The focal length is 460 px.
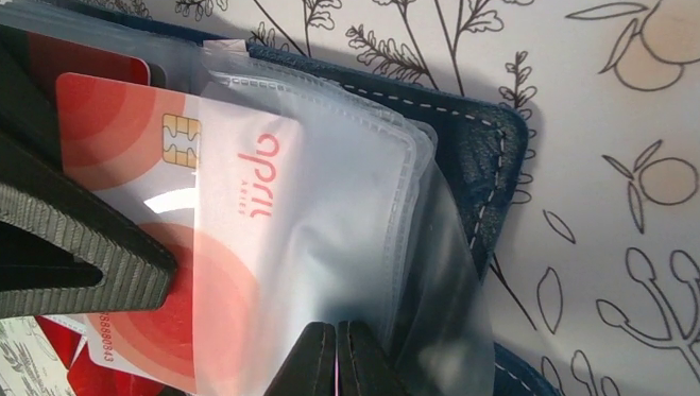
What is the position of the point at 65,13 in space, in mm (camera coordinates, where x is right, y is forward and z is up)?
(-75, 115, 49)

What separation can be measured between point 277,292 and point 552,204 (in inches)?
2.32

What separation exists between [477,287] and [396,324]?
1.8 centimetres

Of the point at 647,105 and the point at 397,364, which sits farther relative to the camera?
the point at 397,364

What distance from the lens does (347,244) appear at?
0.089m

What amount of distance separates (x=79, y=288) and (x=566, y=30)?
111mm

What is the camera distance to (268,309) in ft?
0.340

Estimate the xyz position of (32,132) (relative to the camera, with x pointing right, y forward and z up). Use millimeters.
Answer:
(-71, 98, 15)

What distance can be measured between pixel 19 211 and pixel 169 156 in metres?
0.032

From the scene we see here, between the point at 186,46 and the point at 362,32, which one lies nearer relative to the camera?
the point at 362,32

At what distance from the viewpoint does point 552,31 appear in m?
0.067

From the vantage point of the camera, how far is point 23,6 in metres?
0.115

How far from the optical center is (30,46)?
0.107m

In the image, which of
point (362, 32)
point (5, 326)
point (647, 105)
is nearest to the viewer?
point (647, 105)

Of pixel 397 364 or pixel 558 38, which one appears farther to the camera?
pixel 397 364

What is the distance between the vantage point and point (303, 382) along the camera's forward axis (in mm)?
67

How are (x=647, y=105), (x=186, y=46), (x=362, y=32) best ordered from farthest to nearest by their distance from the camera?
(x=186, y=46)
(x=362, y=32)
(x=647, y=105)

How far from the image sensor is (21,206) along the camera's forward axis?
9.0cm

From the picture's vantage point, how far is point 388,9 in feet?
0.262

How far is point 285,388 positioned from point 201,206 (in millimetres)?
50

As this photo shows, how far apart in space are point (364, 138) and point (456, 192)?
1.9 cm

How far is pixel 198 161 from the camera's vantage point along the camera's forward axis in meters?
0.097

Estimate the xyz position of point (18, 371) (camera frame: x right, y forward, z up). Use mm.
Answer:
(-181, 244, -95)
